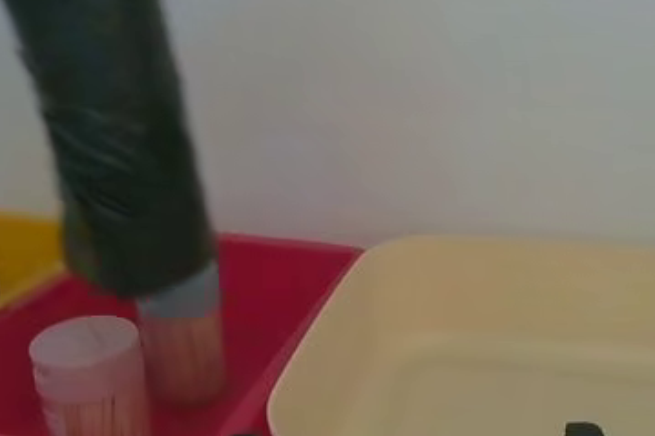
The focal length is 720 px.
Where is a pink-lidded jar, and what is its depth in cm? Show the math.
Pixel: (84, 360)
Endpoints: (41, 397), (144, 383)
Span in pixels = √((144 - 41)² + (397 - 383)²) = 104 px
Real span ≈ 4.3 cm
Depth = focal length · real span / span in pixels = 720 · 4.3 / 104 = 29.8 cm
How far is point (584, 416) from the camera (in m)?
0.38
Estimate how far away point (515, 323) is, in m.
0.43
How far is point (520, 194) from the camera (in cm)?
44.1
